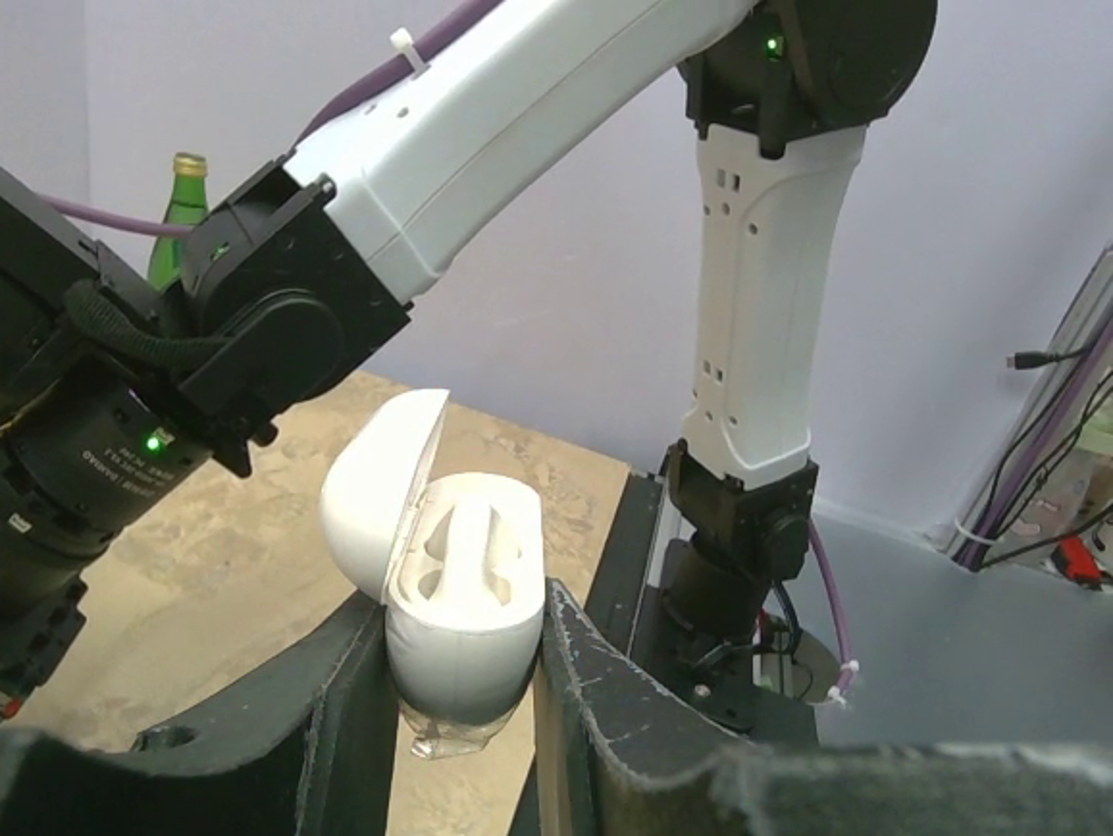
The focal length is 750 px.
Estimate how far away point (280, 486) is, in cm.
58.0
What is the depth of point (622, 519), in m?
0.664
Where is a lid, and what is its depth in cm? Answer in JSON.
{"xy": [378, 476], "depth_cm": 11.6}
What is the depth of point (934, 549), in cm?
73.7
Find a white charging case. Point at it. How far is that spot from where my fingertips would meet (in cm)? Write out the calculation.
Where the fingertips would meet: at (467, 592), depth ≈ 14.8 cm
White charging case: at (447, 549), depth ≈ 11.9 cm
Ahead = object depth - fingertip depth = 11.9 - 14.8 = -2.9 cm
Right of the fingertips ≈ -0.2 cm
Down from the fingertips ≈ -1.2 cm
Distance = sqrt(ahead^2 + right^2 + down^2) = sqrt((-2.9)^2 + (-0.2)^2 + (-1.2)^2) = 3.1 cm
